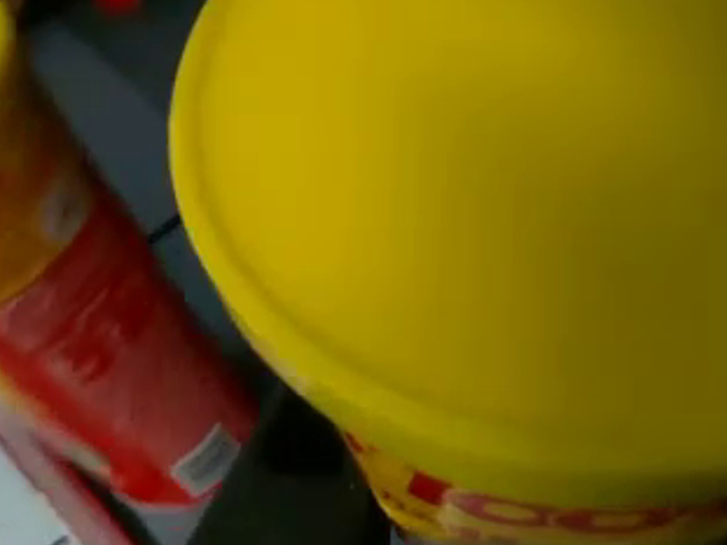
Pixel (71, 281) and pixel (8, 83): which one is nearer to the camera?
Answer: pixel (8, 83)
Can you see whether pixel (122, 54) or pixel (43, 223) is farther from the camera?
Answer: pixel (122, 54)
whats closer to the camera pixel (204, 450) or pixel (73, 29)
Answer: pixel (204, 450)
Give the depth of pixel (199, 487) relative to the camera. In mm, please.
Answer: 295 millimetres
